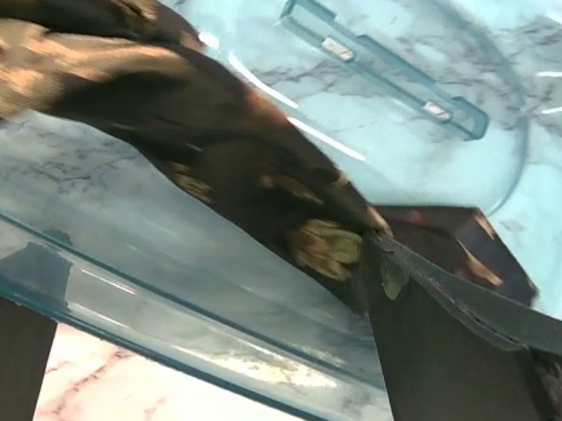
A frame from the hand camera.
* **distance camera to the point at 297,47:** 22.6 cm.
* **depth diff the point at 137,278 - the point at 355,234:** 3.9 cm.
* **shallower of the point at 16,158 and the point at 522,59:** The point at 16,158.
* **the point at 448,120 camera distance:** 25.3 cm.
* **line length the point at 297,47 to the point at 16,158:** 12.4 cm.
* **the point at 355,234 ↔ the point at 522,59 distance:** 16.5 cm.
